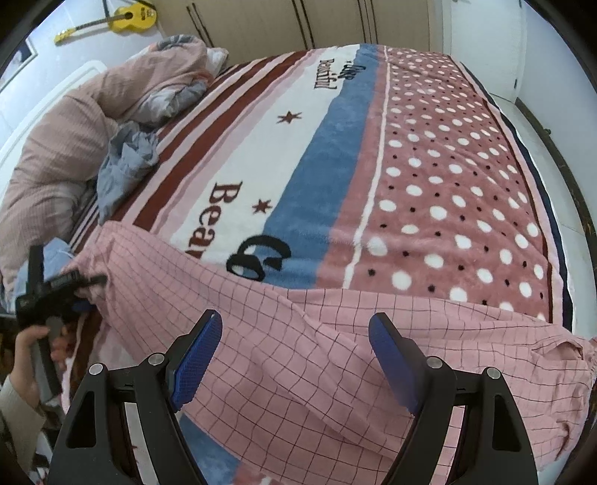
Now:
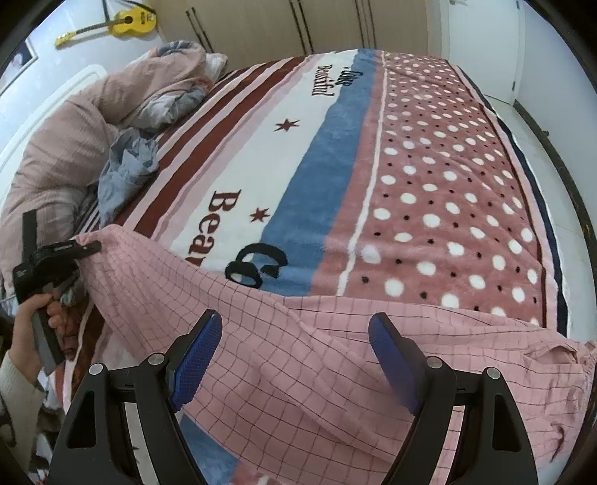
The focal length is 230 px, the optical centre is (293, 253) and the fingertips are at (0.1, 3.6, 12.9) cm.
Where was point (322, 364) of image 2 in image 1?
[328, 360]
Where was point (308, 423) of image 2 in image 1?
[313, 422]
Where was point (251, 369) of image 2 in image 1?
[253, 365]
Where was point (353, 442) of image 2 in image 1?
[361, 442]
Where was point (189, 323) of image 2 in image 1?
[189, 318]
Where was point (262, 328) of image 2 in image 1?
[265, 322]
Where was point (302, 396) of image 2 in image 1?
[307, 393]
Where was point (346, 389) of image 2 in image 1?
[353, 385]
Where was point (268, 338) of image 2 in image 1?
[271, 333]
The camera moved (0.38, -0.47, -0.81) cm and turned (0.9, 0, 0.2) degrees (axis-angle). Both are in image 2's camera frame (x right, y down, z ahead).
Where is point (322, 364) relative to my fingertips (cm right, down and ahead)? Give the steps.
Match in image 1: (328, 360)
Lens distortion: small
Without the rotation = (328, 360) rotated by (-0.9, 0, -0.2) degrees = (329, 364)
Disparity in x = 329 − 322 = 7 px, too small to triangulate
Depth ≈ 16.7 cm
Right of the camera ≈ 2.3 cm
Down from the camera ≈ 8.8 cm
Offset = (right, down, depth) − fingertips = (2.3, 8.8, 16.7) − (0.1, 3.6, 12.9) = (2.2, 5.2, 3.8) cm
Is that point where the fingertips would close? no
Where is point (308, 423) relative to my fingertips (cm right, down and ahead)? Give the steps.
Match in image 1: (313, 422)
Lens distortion: too large to triangulate
Depth ≈ 13.9 cm
Right of the camera ≈ 1.1 cm
Down from the camera ≈ 12.9 cm
Offset = (right, down, depth) − fingertips = (1.1, 12.9, 13.9) − (0.1, 3.6, 12.9) = (1.0, 9.3, 1.0) cm
Is that point where the fingertips would close? no
